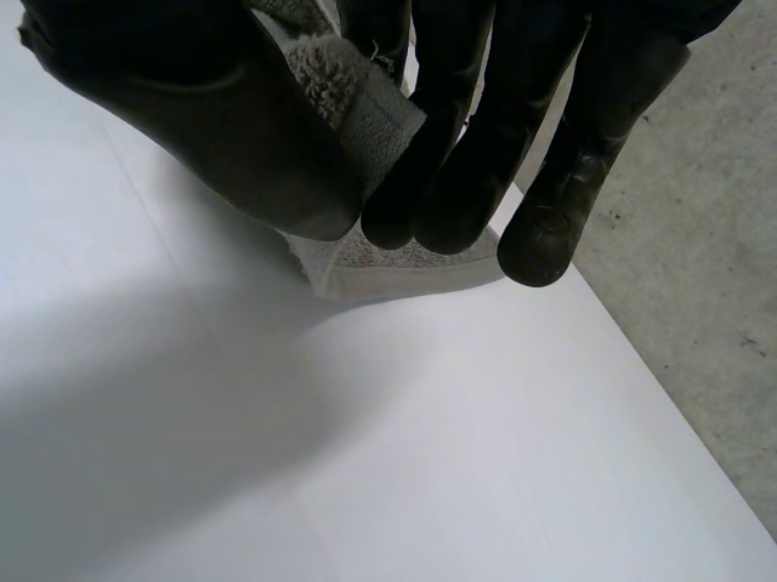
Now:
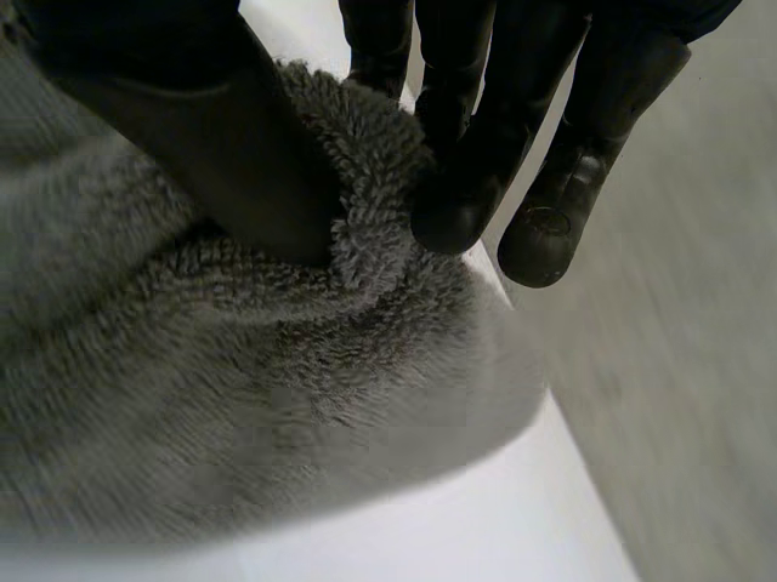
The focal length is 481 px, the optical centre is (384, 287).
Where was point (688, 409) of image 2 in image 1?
[687, 207]
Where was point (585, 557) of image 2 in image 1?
[602, 362]
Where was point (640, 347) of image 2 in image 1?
[628, 158]
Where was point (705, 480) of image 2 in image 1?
[714, 273]
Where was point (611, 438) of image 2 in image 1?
[615, 259]
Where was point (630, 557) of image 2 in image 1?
[652, 367]
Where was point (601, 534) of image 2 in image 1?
[618, 348]
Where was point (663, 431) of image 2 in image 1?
[665, 236]
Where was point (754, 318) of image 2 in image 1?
[741, 91]
